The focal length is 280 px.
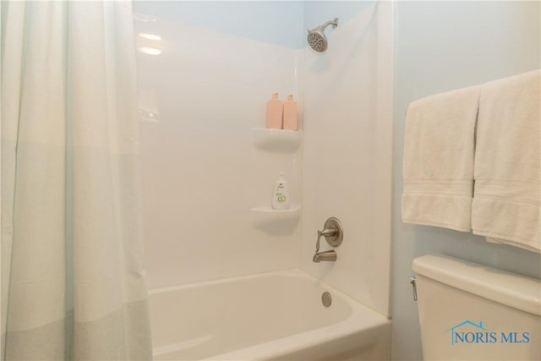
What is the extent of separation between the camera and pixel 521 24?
0.74 m

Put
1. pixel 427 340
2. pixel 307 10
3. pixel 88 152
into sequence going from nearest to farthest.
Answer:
pixel 88 152, pixel 427 340, pixel 307 10

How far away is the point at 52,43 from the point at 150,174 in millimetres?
777

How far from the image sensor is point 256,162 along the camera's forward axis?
1.61 metres

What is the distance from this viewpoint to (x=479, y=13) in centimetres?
83

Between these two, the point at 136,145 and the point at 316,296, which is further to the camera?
the point at 316,296

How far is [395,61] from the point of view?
1.09 metres

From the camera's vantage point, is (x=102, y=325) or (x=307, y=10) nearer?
(x=102, y=325)

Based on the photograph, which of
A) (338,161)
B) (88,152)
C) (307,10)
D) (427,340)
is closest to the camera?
(88,152)

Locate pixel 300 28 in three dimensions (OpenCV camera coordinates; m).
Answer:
(0.18, -0.93, 1.73)

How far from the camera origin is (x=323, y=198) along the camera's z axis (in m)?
1.52

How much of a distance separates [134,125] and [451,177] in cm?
89

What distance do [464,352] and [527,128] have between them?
58 centimetres

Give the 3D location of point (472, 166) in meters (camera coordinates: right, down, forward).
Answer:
(0.53, -0.04, 0.74)

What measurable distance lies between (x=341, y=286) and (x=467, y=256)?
640mm

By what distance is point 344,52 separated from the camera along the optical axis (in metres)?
1.36

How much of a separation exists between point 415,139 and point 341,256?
2.34 feet

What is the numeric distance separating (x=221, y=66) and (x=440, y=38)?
1.03 metres

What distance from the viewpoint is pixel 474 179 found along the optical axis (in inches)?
29.0

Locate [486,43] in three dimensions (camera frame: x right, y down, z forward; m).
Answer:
(0.62, -0.40, 0.81)

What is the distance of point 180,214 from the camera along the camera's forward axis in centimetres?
145

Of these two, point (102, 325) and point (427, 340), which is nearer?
point (102, 325)

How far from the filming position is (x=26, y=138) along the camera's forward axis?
64 centimetres
